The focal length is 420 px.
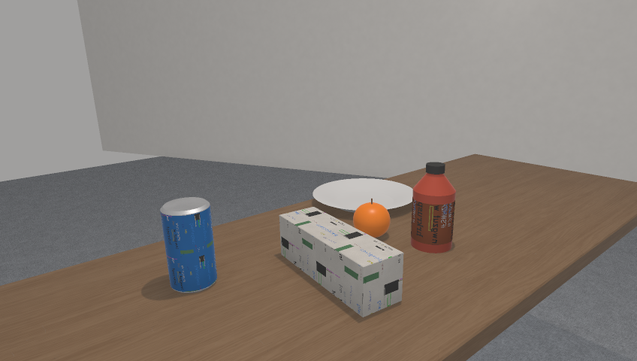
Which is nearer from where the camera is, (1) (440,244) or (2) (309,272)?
(2) (309,272)

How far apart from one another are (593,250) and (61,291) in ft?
2.731

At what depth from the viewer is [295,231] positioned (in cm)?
63.5

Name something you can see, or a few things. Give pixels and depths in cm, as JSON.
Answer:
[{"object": "bottle", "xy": [433, 211], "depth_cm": 66.7}, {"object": "can", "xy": [189, 244], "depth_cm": 56.1}, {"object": "box", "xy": [342, 259], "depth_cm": 53.6}, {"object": "plate", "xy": [363, 193], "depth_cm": 98.0}]

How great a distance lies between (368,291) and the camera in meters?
0.515

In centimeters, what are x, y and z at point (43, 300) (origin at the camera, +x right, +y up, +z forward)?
(-37.8, -16.5, 57.6)

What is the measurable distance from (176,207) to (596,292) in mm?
2082

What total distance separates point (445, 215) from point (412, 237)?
7.0 cm

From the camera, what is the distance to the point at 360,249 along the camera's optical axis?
0.546 metres

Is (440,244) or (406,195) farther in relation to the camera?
(406,195)

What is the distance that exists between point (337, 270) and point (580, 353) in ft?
4.839

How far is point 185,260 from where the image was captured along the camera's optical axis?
56.6 cm

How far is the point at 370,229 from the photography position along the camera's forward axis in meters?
0.720

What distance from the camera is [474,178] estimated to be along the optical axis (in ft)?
3.584

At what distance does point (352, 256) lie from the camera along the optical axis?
0.528 meters

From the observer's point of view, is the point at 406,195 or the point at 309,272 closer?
the point at 309,272

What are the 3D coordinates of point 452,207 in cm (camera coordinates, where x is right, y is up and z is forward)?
(21.6, -4.4, 67.5)

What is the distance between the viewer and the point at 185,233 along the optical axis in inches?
21.89
